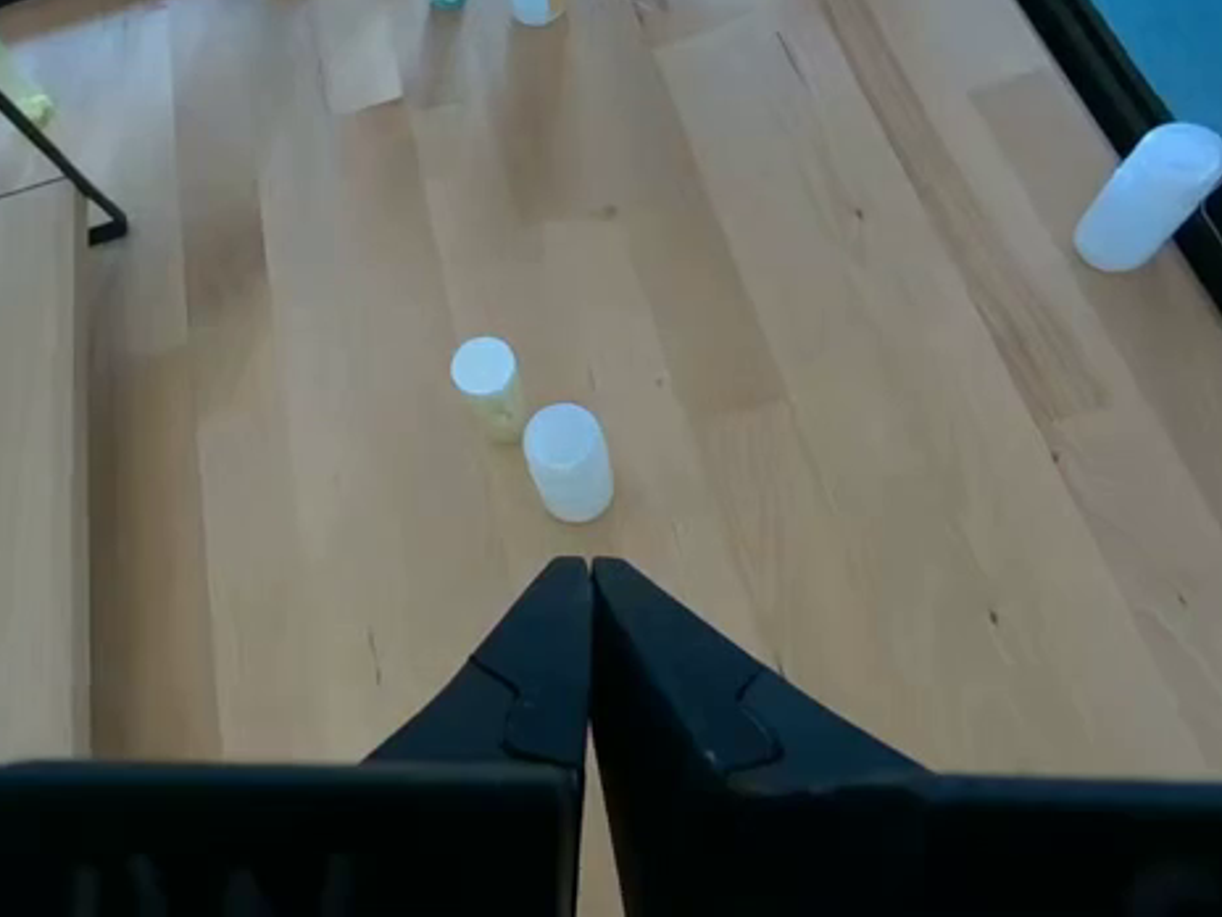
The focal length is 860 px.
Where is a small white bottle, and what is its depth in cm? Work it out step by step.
Location: (1162, 183)
Opposite edges: (1117, 168), (1180, 223)
Size in pixels = sqrt((1180 - 1117)^2 + (223 - 168)^2) = 84 px
Physical size: about 3.4 cm
Depth = focal length * physical size / size in pixels = 860 * 3.4 / 84 = 34.8 cm
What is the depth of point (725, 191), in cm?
43.4
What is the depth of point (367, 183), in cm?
47.4
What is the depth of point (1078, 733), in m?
0.322
